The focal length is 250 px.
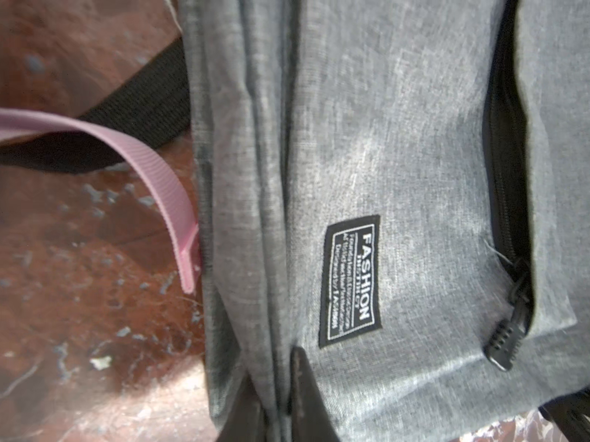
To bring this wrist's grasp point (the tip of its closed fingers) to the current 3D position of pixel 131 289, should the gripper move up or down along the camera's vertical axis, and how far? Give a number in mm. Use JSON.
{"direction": "up", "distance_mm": 25}

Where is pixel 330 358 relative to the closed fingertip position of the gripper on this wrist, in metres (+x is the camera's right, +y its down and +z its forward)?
(0.021, 0.007, 0.015)

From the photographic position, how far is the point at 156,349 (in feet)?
0.324

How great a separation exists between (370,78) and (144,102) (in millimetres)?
85

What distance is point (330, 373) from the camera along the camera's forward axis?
0.110 m

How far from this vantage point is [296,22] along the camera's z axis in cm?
8.1

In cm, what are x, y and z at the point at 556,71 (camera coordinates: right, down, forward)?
(14.2, -7.7, 14.5)

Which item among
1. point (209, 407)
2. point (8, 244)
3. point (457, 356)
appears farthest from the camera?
point (457, 356)

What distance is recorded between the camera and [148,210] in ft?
0.310

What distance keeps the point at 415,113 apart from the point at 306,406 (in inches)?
4.39

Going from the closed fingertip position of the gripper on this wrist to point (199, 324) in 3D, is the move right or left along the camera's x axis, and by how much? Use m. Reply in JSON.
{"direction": "left", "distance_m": 0.035}

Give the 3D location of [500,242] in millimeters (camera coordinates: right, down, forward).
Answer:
(112, 11, 144)

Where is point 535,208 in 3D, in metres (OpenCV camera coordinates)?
(0.128, -0.006, 0.141)

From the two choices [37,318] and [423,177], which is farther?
[423,177]

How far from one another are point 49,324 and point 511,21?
237mm

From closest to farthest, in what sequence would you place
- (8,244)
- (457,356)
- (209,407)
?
(8,244) < (209,407) < (457,356)

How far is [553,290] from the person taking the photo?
5.84 inches

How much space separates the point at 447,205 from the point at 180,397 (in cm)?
15.0

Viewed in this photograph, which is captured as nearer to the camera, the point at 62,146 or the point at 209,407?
the point at 62,146

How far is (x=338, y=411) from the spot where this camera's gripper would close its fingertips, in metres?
0.039

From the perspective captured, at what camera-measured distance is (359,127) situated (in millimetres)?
97

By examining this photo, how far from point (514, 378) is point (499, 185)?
9.6 cm

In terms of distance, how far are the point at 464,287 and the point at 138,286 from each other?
0.511 feet

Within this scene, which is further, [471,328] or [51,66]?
[471,328]

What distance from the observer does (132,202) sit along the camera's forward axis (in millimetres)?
92

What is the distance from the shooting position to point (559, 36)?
0.144m

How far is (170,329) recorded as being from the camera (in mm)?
101
